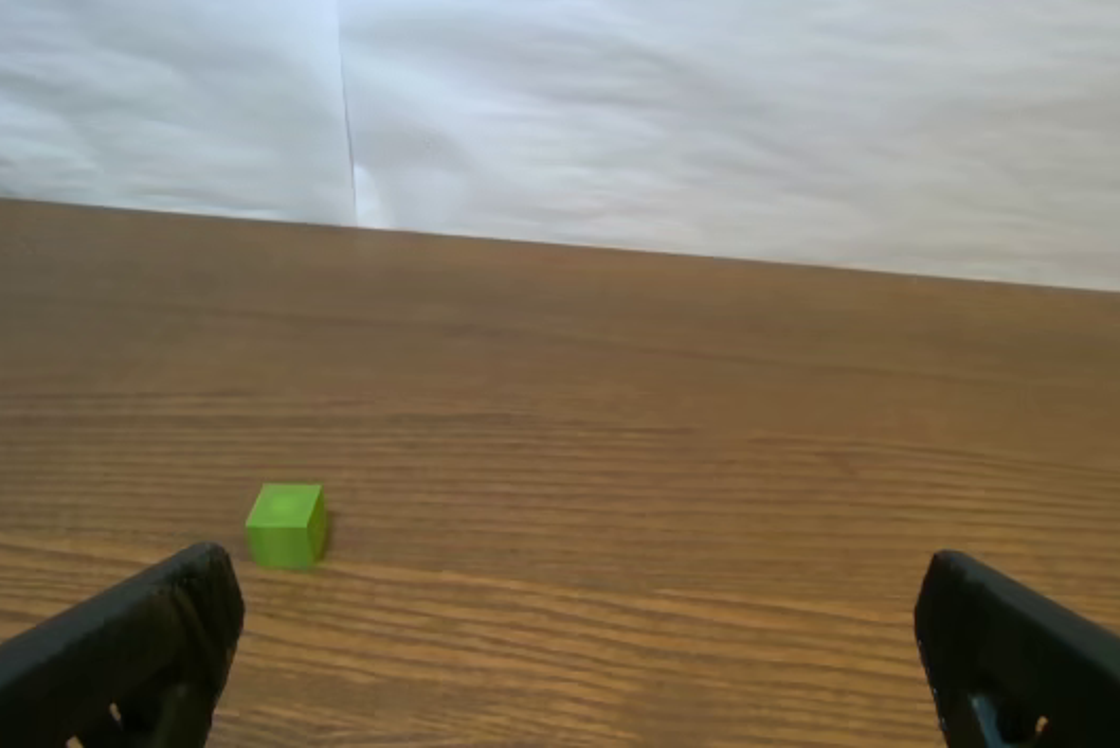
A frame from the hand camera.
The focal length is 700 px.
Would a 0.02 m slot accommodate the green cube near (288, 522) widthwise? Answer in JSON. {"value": false}
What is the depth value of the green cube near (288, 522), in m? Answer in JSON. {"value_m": 0.300}
